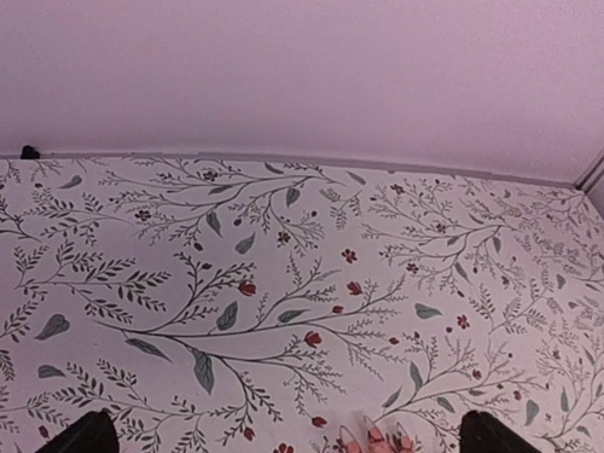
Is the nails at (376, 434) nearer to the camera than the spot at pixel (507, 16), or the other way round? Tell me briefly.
Going with the nails at (376, 434).
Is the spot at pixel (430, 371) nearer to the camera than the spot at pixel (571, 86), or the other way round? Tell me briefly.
Going with the spot at pixel (430, 371).
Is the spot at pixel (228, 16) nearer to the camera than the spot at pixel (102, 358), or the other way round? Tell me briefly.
Going with the spot at pixel (102, 358).
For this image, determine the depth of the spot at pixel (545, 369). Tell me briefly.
Approximately 0.394m.
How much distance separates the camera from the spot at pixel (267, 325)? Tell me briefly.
Around 0.347m.
